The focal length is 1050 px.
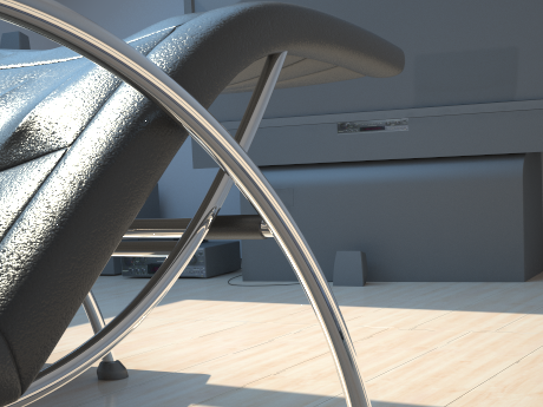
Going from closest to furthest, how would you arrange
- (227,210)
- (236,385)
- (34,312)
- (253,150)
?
(34,312) → (236,385) → (253,150) → (227,210)

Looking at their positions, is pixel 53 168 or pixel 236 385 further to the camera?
pixel 236 385

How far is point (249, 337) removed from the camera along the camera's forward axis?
9.89ft

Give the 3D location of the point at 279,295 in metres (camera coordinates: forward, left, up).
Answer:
(3.97, -0.03, -0.35)

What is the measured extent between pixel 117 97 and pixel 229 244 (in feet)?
12.3

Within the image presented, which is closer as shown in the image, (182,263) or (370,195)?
(182,263)

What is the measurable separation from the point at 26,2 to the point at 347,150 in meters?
3.47

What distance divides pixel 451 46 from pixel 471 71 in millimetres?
127

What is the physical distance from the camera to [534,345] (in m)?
2.68

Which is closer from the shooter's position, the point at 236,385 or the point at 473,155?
the point at 236,385

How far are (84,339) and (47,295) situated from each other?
2219mm

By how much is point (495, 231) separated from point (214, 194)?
9.63 feet

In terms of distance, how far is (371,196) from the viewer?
426cm

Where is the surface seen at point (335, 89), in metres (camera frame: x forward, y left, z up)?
(4.35, -0.27, 0.47)

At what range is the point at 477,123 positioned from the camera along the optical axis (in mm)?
4091

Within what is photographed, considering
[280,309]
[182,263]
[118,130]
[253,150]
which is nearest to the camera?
[118,130]

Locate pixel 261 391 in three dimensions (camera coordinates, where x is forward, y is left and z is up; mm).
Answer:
(2291, 22, -414)

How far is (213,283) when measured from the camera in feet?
14.7

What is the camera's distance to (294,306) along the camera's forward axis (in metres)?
3.65

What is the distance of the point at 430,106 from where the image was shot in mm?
4182

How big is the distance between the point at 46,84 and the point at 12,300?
451mm

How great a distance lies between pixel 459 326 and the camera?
3041mm

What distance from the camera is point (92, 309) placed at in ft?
8.04
